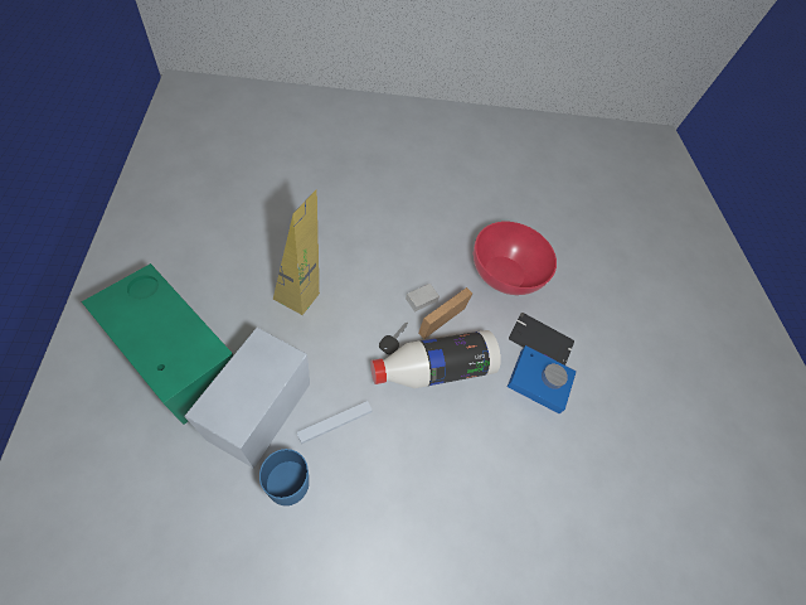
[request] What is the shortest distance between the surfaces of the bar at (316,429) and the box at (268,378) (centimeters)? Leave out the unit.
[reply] 2.0
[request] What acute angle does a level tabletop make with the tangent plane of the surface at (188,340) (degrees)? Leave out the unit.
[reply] 0
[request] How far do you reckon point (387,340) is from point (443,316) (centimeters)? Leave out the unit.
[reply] 8.2
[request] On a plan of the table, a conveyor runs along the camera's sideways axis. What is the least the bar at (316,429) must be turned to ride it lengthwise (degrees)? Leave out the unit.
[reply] 27
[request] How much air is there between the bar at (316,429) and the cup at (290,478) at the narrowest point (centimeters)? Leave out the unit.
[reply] 2.1
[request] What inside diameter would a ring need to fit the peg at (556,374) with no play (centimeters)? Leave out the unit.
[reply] 3.1
